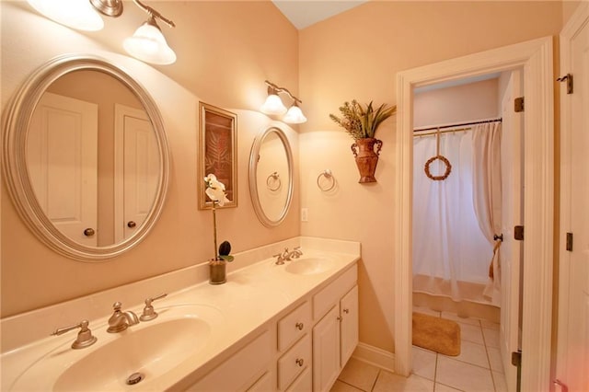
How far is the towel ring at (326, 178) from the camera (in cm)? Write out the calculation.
Endpoints: (321, 172), (331, 191)
Actual size ≈ 18.7 cm
Apparent size = √((331 - 321)² + (191 - 172)²) = 21 px
Focal length ≈ 230 px
Depth = focal length · actual size / apparent size = 230 · 18.7 / 21 = 204.8 cm
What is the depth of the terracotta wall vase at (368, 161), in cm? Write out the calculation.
Endpoints: (366, 138), (366, 184)
Actual size ≈ 34.9 cm
Apparent size = 184 - 138 = 46 px
Depth = focal length · actual size / apparent size = 230 · 34.9 / 46 = 174.5 cm
